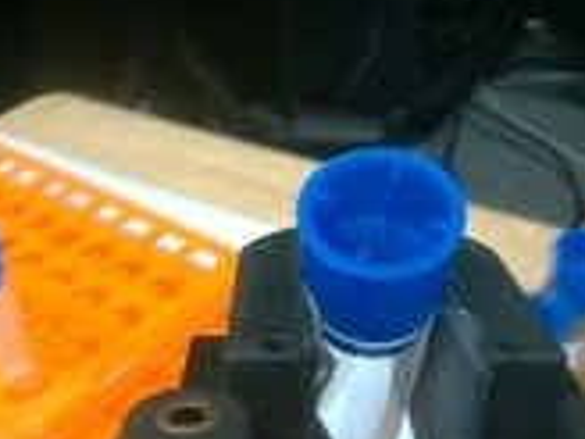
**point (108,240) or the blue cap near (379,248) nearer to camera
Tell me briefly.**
Pretty sure it's the blue cap near (379,248).

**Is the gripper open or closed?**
It's closed around a tube with a blue cap.

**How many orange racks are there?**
Just one

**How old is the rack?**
The photo can't show how old the rack is.

